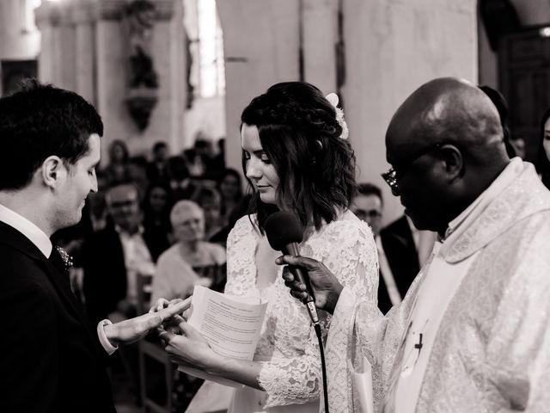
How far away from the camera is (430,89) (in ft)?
5.57

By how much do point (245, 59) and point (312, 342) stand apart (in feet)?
12.0

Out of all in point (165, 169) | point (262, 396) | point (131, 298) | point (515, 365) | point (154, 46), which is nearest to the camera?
point (515, 365)

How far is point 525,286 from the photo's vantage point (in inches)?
60.4

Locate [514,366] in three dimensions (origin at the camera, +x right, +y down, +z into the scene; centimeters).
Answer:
(42, 28, 150)

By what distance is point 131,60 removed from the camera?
48.6 ft

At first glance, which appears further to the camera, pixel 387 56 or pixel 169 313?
pixel 387 56

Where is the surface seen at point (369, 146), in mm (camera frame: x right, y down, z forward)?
(582, -366, 5195)

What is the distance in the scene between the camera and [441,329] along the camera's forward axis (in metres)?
1.67

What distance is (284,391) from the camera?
2660 millimetres

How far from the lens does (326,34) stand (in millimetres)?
5422

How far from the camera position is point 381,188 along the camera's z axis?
529 centimetres

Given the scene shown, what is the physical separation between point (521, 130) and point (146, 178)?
531 centimetres

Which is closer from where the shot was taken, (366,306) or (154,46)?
(366,306)

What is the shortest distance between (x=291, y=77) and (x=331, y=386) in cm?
353

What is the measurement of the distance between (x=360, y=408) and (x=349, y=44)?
135 inches

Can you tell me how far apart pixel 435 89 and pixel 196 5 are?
2095 centimetres

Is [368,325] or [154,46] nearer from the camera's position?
[368,325]

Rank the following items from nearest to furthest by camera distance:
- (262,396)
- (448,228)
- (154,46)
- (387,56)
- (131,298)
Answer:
(448,228)
(262,396)
(387,56)
(131,298)
(154,46)

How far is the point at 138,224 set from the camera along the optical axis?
7453mm

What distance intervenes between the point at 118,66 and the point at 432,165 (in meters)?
13.9

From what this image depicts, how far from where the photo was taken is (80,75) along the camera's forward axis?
15.6 meters

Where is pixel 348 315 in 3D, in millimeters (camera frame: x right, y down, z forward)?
(203, 301, 2348)
